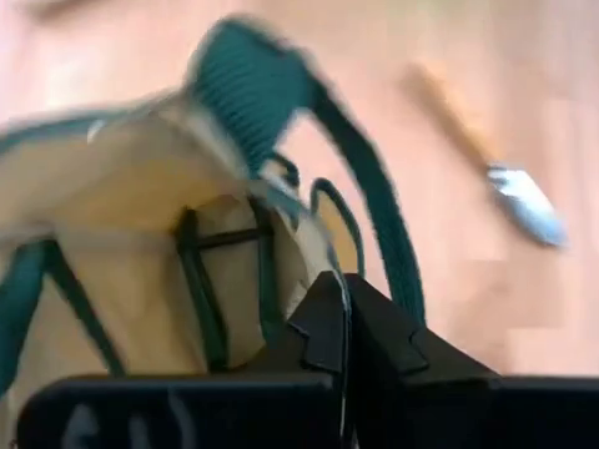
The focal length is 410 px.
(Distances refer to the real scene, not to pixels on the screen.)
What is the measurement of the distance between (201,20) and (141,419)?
0.978 feet

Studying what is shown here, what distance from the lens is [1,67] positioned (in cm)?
25.2

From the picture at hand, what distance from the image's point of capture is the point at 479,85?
313 mm

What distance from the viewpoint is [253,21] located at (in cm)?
28.8

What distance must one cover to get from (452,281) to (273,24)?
0.22 metres

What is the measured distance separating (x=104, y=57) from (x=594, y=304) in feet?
1.28

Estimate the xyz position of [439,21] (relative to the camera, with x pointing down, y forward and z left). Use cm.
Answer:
(-16.0, 31.6, -11.1)

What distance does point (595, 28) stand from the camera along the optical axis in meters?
0.34

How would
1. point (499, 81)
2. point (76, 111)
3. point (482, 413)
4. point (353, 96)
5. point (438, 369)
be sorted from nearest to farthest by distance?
point (482, 413) → point (438, 369) → point (76, 111) → point (353, 96) → point (499, 81)

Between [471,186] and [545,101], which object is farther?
[545,101]

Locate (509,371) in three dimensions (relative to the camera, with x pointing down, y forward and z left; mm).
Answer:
(102, 280, -147)

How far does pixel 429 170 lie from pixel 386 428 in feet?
0.83

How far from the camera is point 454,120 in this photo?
0.30m

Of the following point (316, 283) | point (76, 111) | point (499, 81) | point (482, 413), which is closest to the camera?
point (482, 413)

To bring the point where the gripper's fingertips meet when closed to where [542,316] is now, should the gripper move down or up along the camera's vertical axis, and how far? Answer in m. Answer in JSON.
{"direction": "down", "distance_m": 0.048}

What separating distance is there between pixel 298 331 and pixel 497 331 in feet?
0.85

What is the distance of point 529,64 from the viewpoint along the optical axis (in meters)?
0.33

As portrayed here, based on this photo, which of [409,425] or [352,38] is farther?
[352,38]

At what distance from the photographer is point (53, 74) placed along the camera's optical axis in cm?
25.7

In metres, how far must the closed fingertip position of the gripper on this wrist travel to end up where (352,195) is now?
0.18

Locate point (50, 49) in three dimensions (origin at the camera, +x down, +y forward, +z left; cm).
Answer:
(-11.2, 25.9, 16.0)

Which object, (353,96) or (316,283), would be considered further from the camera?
(353,96)

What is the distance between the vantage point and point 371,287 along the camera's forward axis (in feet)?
0.31

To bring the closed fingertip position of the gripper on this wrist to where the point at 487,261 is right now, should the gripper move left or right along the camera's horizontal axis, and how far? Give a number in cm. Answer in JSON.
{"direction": "right", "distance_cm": 12.4}

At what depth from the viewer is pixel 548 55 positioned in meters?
0.33

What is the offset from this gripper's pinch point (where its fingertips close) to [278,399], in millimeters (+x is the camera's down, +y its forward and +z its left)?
(-3, -75, 14)
